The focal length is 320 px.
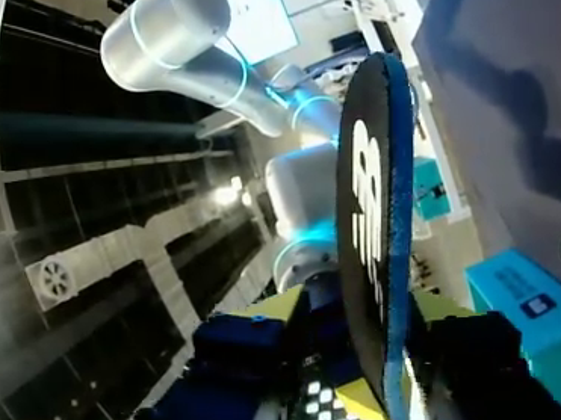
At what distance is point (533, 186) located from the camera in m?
0.43

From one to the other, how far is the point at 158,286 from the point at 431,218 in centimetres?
488.3

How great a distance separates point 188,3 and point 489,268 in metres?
0.76

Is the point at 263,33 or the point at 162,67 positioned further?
the point at 263,33

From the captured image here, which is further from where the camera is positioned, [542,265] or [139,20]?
[542,265]

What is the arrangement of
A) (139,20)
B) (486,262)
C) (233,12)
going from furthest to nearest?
(233,12) > (486,262) > (139,20)

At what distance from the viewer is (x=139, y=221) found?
5.35 metres

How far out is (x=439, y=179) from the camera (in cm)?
142.4

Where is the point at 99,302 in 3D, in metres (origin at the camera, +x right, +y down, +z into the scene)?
(-2.694, 1.393, 3.980)

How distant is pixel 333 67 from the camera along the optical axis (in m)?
3.77

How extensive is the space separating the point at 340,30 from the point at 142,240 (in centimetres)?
463.6

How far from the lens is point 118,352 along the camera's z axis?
153.13 inches

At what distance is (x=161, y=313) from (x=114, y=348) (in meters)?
1.23

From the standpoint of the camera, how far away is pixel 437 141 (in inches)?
53.63

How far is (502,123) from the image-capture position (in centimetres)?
46.6

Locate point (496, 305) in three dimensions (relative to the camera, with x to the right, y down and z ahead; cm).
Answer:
(38.4, 19.5, 47.7)

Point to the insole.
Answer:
(369, 191)

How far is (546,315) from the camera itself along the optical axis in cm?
37.0
